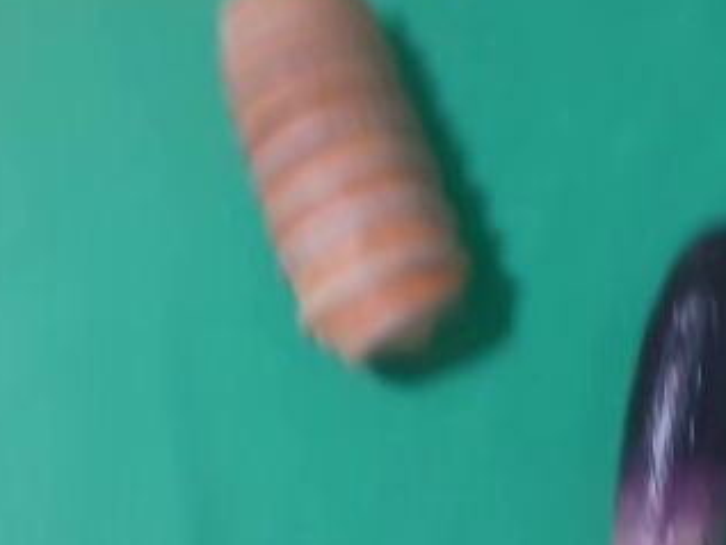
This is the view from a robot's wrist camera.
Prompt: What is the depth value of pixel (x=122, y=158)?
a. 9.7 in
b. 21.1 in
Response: b. 21.1 in

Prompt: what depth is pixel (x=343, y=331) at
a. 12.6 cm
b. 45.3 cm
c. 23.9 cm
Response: b. 45.3 cm

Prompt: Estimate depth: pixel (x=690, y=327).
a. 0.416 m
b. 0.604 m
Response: a. 0.416 m

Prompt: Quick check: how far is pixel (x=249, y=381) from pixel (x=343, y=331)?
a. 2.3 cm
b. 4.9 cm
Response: b. 4.9 cm

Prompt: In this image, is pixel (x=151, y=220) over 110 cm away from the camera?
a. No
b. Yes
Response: a. No

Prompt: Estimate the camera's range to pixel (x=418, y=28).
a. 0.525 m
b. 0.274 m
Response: a. 0.525 m

